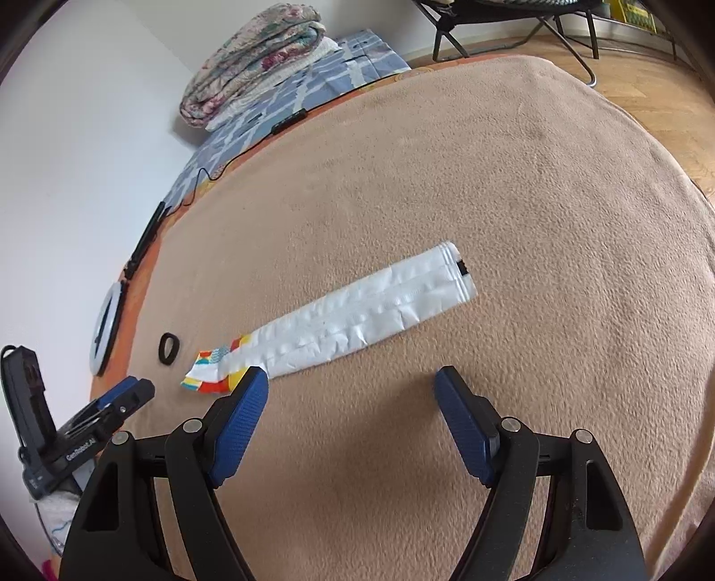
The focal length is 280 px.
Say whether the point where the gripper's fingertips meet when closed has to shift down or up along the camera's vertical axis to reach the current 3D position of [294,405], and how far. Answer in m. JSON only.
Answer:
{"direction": "down", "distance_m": 0.025}

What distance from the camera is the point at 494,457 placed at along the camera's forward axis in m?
0.061

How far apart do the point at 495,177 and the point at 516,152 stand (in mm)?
34

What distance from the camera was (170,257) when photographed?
35.2cm

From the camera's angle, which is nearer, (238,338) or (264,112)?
(238,338)

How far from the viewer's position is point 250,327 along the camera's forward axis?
0.189 meters

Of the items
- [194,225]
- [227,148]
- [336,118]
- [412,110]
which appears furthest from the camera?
[227,148]

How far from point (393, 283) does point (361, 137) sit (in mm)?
177

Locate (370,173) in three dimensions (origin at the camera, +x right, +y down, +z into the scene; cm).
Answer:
(1.5, -9.8, 20.3)

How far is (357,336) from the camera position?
0.137m

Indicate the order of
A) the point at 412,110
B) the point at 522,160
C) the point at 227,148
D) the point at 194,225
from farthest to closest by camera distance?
the point at 227,148 → the point at 194,225 → the point at 412,110 → the point at 522,160

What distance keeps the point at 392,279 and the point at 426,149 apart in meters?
0.125

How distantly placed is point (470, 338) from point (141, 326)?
16.35 inches

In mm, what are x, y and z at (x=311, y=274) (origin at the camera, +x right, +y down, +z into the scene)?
(-27, -15, 182)

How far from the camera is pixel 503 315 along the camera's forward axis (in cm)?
11.4

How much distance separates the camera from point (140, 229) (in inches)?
30.47

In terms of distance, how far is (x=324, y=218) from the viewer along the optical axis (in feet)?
0.664

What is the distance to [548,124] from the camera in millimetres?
144

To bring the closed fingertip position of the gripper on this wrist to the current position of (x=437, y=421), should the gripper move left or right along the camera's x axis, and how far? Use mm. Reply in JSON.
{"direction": "right", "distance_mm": 37}

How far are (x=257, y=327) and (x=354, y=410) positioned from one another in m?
0.096

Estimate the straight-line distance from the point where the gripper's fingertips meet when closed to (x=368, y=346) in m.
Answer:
0.017

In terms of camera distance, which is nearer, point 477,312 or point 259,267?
point 477,312

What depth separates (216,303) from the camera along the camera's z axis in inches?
8.90

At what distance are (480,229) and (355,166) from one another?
0.128m

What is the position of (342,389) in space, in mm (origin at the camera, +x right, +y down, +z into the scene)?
(-5, 47, 136)

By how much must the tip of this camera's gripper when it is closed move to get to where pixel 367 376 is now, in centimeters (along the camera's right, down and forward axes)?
(0.6, 0.3, 0.4)

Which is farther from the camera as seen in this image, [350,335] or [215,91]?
[215,91]
